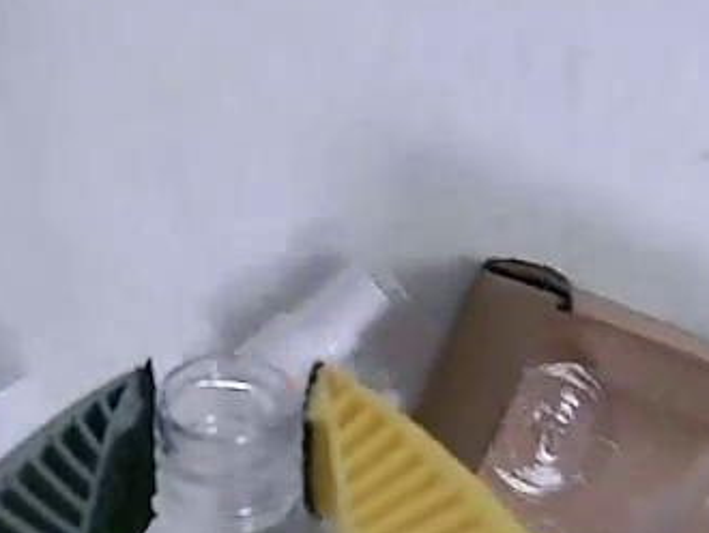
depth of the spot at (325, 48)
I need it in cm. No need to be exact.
24
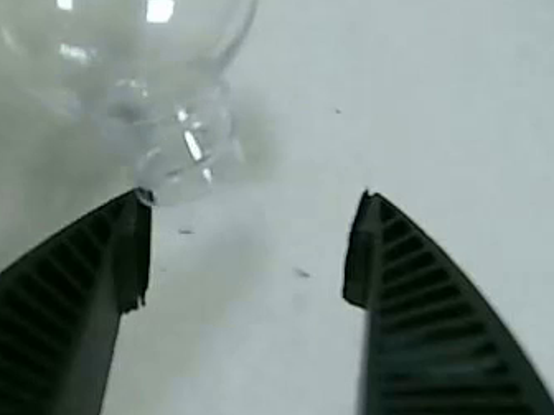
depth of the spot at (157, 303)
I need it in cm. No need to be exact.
15
